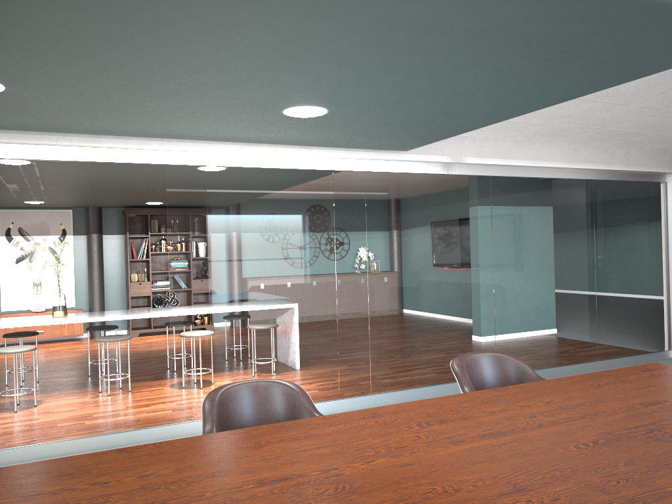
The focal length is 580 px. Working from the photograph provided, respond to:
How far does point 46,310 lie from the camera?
8913 millimetres

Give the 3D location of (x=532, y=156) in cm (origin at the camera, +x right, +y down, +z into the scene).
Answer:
(178, -87, 528)

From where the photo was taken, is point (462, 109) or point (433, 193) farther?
point (433, 193)

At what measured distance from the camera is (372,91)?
2.87 meters

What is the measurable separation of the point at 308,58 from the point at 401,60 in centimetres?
39

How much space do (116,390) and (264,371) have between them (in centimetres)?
199

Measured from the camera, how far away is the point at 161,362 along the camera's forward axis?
22.3ft

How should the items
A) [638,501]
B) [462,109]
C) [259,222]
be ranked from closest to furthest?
1. [638,501]
2. [462,109]
3. [259,222]

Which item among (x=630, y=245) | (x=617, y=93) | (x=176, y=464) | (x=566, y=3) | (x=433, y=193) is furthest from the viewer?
(x=630, y=245)

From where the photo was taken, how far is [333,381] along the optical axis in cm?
452

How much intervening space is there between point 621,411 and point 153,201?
745 centimetres

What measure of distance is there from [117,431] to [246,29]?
3.23 metres

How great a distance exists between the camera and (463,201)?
506 centimetres

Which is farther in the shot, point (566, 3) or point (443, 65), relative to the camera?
point (443, 65)

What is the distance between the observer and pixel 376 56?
7.69 ft

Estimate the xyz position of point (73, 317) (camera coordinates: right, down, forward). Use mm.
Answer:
(-2424, 610, 5382)

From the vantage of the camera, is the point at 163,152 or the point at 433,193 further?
the point at 433,193

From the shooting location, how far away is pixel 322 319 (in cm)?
448

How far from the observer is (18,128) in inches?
137

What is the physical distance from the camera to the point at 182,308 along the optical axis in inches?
159

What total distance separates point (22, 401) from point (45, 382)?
786 mm

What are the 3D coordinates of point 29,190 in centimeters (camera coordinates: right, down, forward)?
(-348, -70, 662)

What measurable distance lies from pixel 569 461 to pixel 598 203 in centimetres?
484
